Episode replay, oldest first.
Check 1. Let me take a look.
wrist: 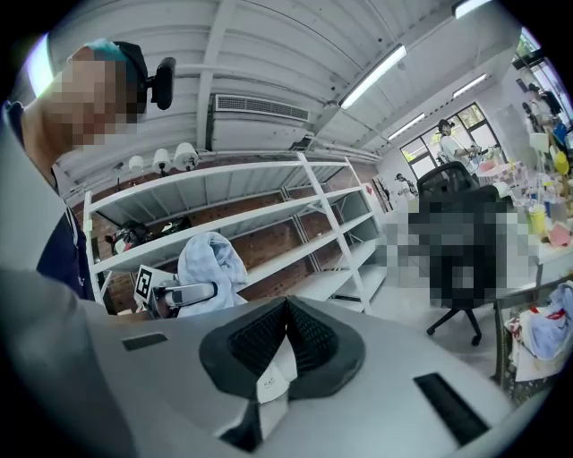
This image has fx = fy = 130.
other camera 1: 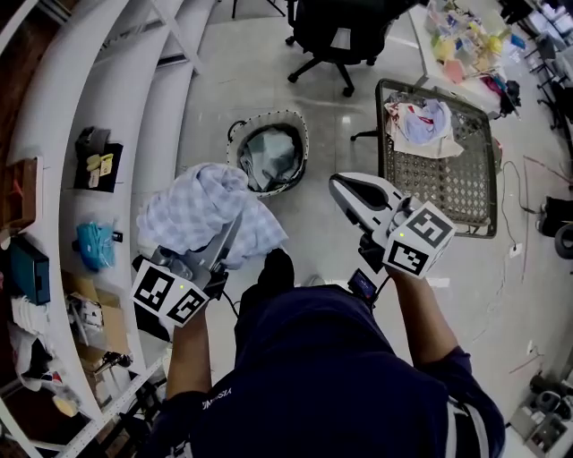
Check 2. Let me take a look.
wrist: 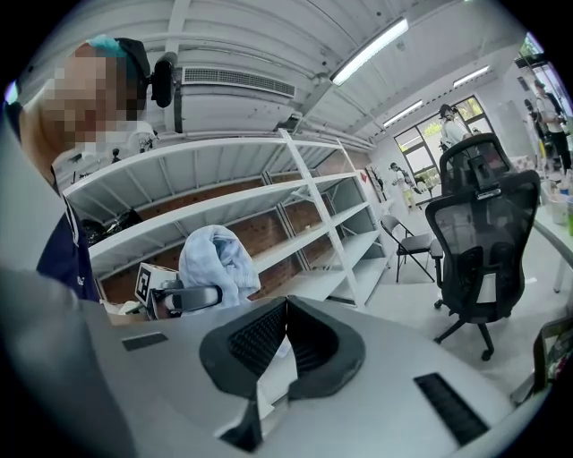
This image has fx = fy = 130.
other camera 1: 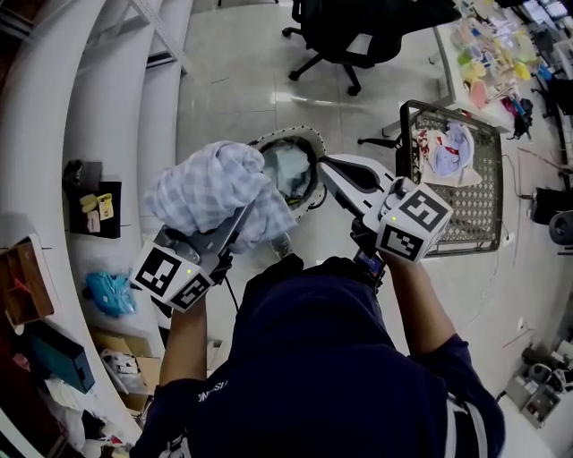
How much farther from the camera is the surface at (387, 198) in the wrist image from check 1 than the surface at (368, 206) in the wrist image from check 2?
169cm
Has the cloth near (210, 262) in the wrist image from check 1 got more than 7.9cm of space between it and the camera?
yes
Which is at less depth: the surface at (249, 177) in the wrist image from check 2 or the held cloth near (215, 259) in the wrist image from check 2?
the held cloth near (215, 259) in the wrist image from check 2
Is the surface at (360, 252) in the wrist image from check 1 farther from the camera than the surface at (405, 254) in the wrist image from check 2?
yes
